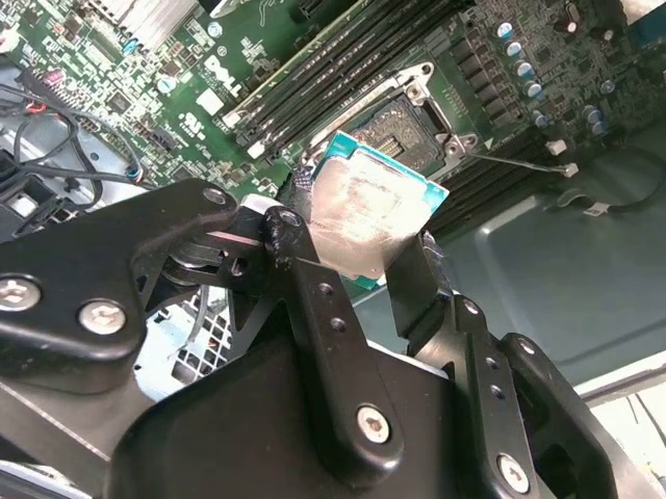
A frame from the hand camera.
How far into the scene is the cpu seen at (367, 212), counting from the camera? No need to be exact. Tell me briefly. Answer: The depth is 14 cm.
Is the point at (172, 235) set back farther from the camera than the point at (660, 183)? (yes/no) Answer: no
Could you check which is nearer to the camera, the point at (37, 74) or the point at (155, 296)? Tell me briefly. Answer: The point at (155, 296) is closer to the camera.
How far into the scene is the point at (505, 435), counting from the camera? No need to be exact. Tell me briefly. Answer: About 7 cm from the camera.
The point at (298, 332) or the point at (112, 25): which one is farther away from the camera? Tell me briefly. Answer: Looks like the point at (112, 25).
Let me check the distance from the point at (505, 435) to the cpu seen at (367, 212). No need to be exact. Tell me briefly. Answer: About 8 cm apart.
